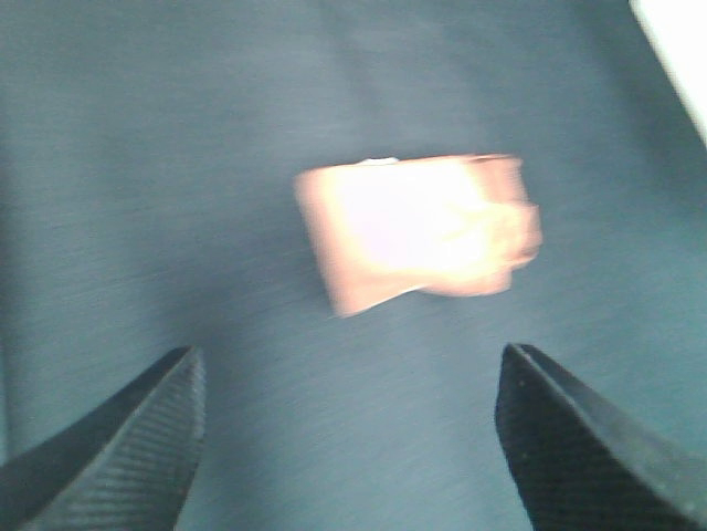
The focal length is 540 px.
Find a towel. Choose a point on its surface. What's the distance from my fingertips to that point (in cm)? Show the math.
Where the fingertips would meet: pixel (351, 384), depth ≈ 12.1 cm
Towel: pixel (421, 231), depth ≈ 45.5 cm
Ahead = object depth - fingertip depth = 45.5 - 12.1 = 33.4 cm
Right of the fingertips ≈ 5.9 cm
Down from the fingertips ≈ -4.0 cm
Total distance = sqrt(ahead^2 + right^2 + down^2) = sqrt(33.4^2 + 5.9^2 + (-4.0)^2) = 34.2 cm
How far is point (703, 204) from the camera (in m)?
0.528
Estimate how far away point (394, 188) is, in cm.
45.8
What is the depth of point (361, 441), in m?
0.416
